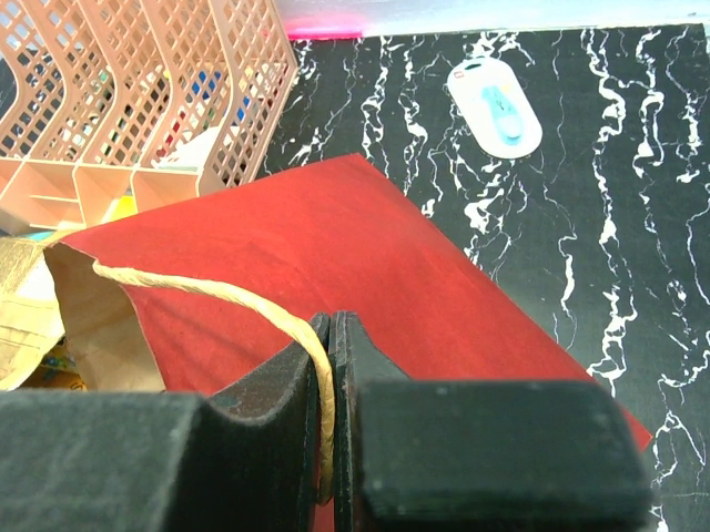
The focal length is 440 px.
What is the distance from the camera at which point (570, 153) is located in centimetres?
46.8

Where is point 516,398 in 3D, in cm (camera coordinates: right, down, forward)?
(1.2, 1.0, 3.4)

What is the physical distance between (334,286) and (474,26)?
530 millimetres

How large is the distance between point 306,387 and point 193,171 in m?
0.428

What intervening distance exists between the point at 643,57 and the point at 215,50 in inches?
20.89

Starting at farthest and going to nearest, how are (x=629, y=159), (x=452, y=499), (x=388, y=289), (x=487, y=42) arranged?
(x=487, y=42) → (x=629, y=159) → (x=388, y=289) → (x=452, y=499)

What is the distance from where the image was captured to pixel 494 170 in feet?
1.567

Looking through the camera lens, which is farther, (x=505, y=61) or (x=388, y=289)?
(x=505, y=61)

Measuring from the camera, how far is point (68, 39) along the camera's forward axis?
0.532 meters

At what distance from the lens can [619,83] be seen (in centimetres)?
49.7

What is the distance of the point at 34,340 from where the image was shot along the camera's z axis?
1.243 ft

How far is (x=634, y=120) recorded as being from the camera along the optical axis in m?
0.471

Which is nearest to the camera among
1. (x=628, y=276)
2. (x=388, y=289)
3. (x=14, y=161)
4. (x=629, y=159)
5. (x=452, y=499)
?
(x=452, y=499)

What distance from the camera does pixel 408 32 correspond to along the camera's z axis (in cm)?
60.5

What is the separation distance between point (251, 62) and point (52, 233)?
296mm

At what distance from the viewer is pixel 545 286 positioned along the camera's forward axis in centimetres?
40.9

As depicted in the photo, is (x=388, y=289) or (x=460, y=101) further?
(x=460, y=101)

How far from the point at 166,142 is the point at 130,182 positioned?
11.8cm

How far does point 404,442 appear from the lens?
0.032 m

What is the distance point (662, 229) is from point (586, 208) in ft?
0.228

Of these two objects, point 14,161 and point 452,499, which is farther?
point 14,161

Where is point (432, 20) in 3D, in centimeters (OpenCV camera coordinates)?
(10.5, -34.5, 59.7)

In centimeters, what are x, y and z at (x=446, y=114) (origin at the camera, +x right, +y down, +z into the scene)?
(11.0, -18.8, 52.6)
